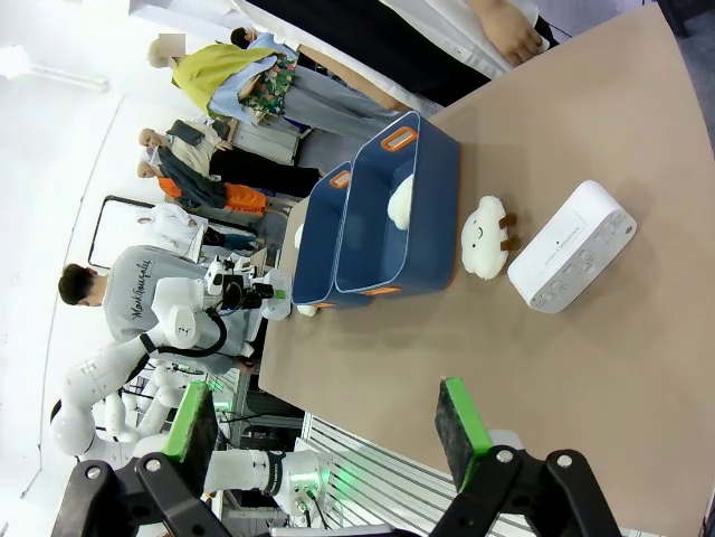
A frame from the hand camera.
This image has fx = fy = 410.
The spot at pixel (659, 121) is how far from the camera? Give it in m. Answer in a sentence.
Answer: Along the camera's viewing axis, the spot at pixel (659, 121) is 0.308 m out.
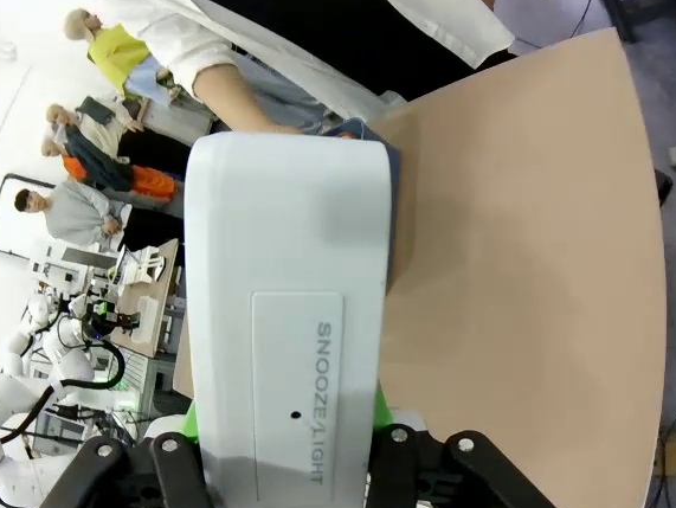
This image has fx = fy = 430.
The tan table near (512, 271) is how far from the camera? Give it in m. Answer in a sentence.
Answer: Along the camera's viewing axis, the tan table near (512, 271) is 0.572 m out.
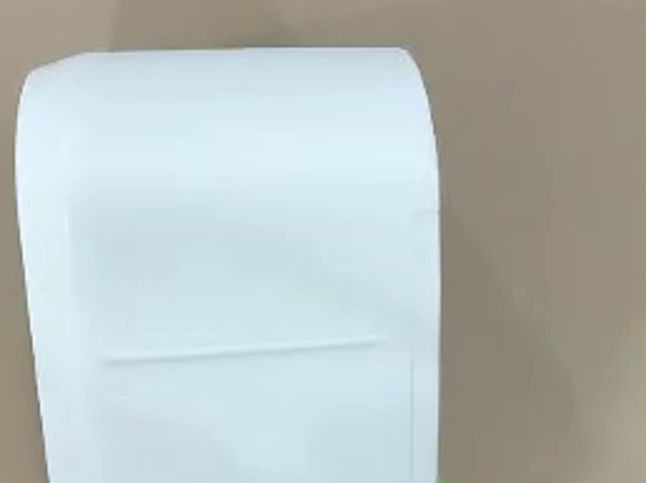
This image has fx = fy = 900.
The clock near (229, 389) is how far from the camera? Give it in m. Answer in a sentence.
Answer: Along the camera's viewing axis, the clock near (229, 389) is 0.100 m out.
